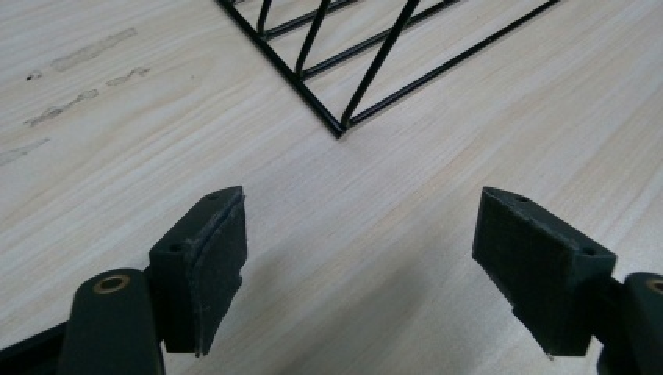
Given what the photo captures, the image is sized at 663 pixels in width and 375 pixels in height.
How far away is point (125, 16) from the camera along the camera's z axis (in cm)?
16.5

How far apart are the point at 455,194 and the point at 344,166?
0.150 ft

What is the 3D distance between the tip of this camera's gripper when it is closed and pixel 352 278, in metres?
0.026

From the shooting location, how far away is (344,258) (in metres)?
0.121

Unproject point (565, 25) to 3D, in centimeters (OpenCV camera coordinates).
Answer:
(12.8, -8.7, 18.2)

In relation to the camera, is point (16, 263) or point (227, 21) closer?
point (16, 263)

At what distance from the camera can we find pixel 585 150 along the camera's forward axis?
14.7cm

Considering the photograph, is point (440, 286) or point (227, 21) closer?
point (440, 286)

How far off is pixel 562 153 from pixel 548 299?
0.327 feet

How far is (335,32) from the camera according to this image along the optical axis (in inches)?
6.68

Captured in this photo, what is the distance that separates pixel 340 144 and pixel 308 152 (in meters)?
0.014

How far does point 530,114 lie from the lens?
15.4 cm

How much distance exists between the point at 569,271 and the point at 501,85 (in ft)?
0.392

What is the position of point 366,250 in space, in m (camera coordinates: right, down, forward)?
(0.013, 0.023, 0.123)

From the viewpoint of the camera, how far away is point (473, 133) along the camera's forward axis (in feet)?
0.485

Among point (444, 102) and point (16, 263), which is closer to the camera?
point (16, 263)

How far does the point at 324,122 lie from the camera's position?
5.72 inches

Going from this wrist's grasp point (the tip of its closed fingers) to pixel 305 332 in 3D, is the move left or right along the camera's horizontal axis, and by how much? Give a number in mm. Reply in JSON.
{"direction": "left", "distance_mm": 19}

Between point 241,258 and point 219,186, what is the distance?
0.051m

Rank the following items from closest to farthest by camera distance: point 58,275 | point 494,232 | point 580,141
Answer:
point 494,232
point 58,275
point 580,141

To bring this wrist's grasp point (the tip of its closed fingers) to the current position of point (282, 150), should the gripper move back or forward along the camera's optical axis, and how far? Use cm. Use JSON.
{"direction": "forward", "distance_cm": 2.6}

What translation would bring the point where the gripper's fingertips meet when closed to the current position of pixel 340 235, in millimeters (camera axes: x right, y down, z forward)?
(-7, 11, 12)

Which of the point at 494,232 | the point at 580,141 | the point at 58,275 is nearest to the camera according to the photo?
the point at 494,232

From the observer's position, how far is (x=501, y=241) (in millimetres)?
87

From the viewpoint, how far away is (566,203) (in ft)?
0.445

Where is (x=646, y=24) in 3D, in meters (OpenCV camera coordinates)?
(0.174, -0.089, 0.185)
